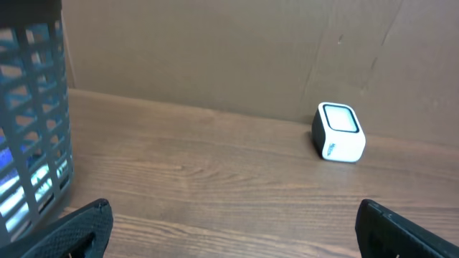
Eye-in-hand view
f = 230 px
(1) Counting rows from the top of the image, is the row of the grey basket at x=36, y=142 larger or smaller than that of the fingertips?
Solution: Smaller
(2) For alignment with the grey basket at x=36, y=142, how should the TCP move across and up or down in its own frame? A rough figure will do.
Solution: Left: 190 millimeters and down: 39 millimeters
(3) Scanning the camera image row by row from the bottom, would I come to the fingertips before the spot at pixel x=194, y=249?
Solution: No
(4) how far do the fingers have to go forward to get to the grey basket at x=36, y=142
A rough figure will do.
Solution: 125 millimeters
